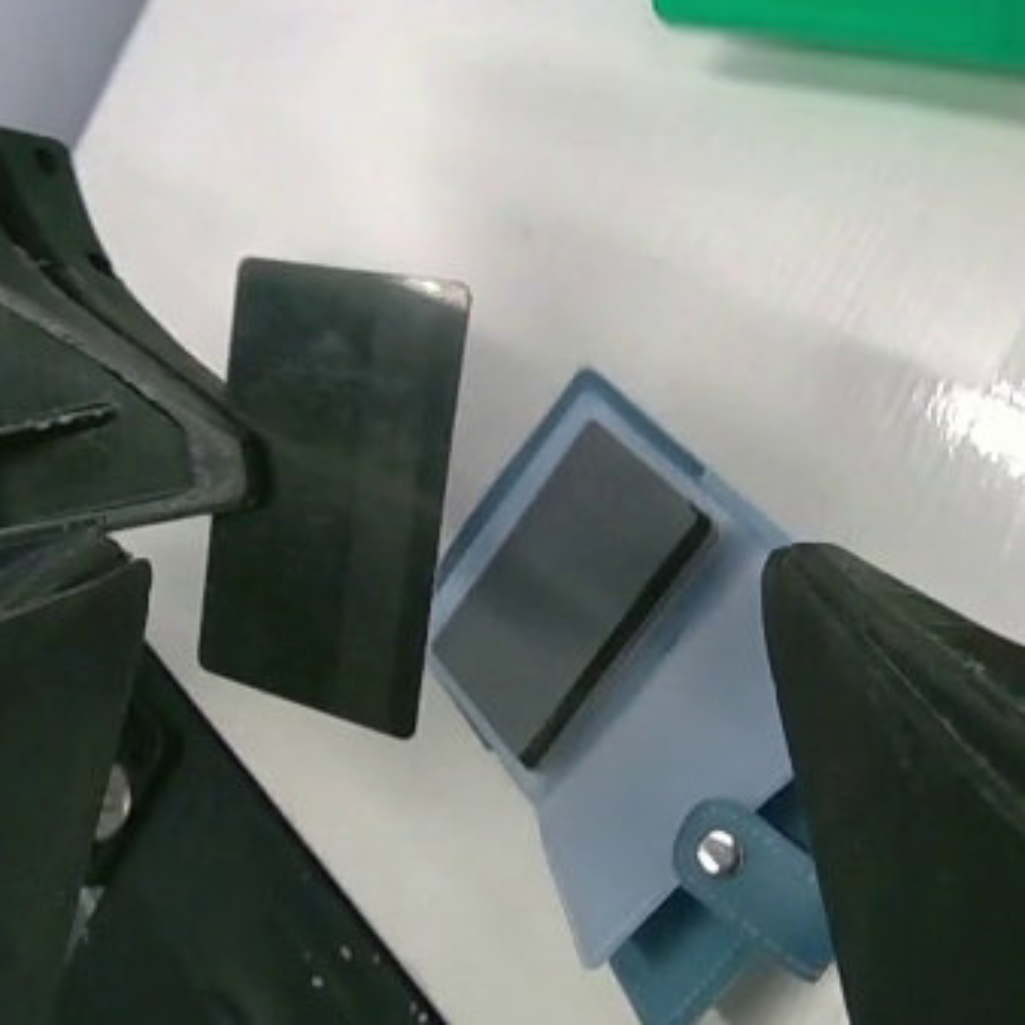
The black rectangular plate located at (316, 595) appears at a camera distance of twenty-two centimetres.
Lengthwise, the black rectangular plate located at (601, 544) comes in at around eight centimetres.
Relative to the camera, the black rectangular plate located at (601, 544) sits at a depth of thirty-two centimetres.
